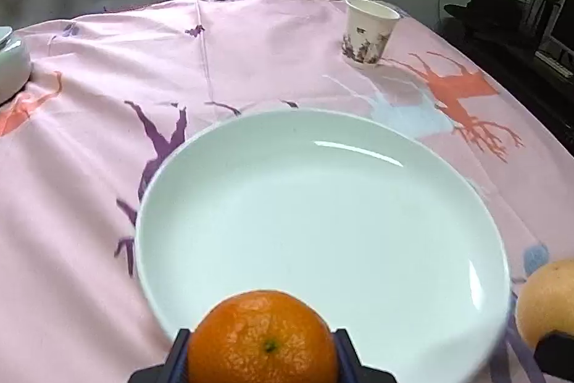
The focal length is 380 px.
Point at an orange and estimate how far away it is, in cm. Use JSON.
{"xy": [262, 354], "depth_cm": 9.3}
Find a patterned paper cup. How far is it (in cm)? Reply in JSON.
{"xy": [372, 20], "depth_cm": 39.1}
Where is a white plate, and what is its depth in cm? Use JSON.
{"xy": [331, 209], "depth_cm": 28.3}
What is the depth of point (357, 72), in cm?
43.8
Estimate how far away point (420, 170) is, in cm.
30.0
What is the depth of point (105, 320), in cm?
21.8
